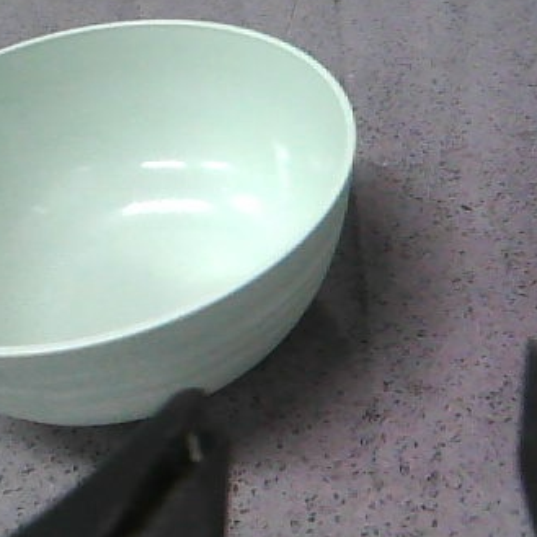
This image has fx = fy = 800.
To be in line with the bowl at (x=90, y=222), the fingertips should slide thirteen centimetres to the left.
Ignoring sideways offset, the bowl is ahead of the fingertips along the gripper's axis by twenty-seven centimetres.
